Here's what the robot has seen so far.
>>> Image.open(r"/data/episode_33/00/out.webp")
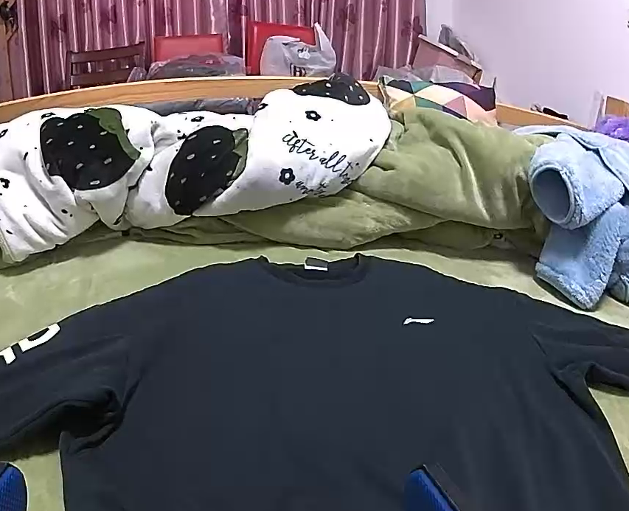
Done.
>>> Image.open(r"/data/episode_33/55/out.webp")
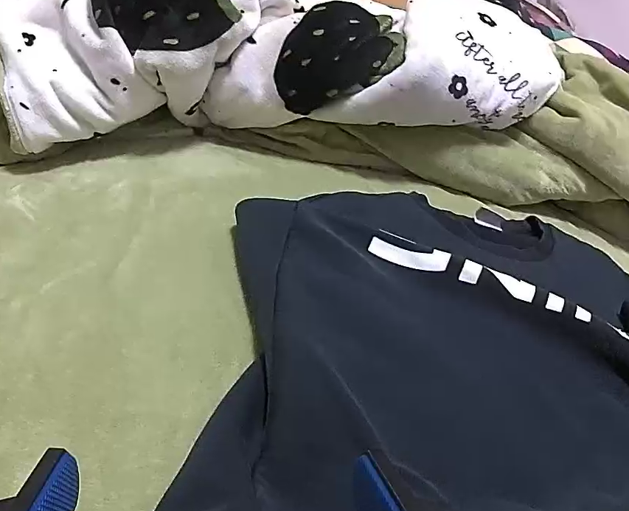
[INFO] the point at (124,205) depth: 377mm
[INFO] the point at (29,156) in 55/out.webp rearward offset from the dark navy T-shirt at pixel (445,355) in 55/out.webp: 167mm
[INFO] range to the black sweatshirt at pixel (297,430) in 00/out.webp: 402mm
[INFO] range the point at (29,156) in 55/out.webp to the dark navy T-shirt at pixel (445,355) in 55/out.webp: 467mm
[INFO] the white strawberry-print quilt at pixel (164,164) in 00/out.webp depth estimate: 730mm
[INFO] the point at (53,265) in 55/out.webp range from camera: 289mm
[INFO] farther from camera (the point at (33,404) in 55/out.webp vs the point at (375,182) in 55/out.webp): The point at (375,182) in 55/out.webp
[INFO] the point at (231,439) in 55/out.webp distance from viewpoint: 181mm
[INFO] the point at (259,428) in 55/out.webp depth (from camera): 195mm
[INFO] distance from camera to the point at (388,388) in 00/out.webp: 472mm
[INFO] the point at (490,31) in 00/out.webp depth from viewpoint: 2155mm
